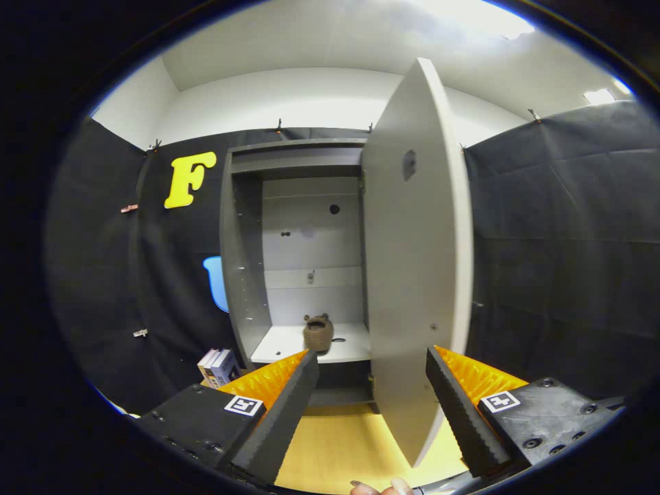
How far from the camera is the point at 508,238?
76.0 centimetres

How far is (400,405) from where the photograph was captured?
280mm

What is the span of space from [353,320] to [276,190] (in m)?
0.61

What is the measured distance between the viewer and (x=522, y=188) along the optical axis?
66.4cm

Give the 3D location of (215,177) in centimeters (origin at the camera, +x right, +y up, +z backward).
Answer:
(-55.8, 37.4, -92.7)

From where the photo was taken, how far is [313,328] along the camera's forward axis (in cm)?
56.3

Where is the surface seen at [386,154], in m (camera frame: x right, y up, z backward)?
(0.081, 0.167, -0.314)

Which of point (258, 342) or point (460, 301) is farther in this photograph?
point (258, 342)

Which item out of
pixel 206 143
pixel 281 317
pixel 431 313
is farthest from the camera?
pixel 206 143

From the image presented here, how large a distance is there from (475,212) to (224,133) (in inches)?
55.02

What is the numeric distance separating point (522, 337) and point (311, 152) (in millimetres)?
1143

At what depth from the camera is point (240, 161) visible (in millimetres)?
519

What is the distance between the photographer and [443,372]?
0.300ft

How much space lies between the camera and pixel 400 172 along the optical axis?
0.865 ft

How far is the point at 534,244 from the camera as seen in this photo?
0.62 metres

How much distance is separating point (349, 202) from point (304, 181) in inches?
7.37

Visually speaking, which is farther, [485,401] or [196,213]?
[196,213]
